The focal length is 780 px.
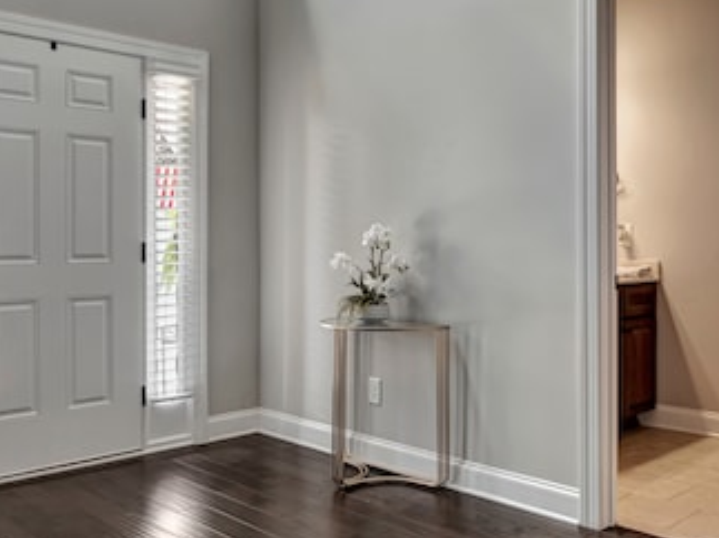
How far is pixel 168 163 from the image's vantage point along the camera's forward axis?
443 cm

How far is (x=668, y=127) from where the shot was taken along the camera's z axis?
4.70 meters

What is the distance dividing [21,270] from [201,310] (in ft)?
3.31

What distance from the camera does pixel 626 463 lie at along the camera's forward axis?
4.03 meters

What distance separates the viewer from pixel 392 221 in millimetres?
3934

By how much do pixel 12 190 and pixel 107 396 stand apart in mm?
1167

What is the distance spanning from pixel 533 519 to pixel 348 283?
1568 mm

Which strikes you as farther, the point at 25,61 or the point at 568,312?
the point at 25,61

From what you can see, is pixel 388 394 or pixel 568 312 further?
pixel 388 394

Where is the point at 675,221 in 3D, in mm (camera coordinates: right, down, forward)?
(1951, -296, 4701)

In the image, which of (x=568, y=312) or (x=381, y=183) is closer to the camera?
(x=568, y=312)

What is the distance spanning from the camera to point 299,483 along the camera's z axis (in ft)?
12.4

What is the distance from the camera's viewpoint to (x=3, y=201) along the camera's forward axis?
3825mm

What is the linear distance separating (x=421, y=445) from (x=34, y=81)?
260cm

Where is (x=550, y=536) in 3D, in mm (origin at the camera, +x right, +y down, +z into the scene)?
(748, 1040, 3034)

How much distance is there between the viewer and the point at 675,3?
15.1ft

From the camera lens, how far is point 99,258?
4.16 metres

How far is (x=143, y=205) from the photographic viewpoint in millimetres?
4322

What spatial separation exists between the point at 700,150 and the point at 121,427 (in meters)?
3.66

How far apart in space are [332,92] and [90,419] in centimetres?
214

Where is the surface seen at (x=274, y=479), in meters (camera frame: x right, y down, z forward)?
(-0.40, 1.02, 3.87)

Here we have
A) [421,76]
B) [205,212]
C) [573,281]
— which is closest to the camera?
[573,281]

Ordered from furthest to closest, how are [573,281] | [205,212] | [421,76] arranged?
[205,212] > [421,76] > [573,281]
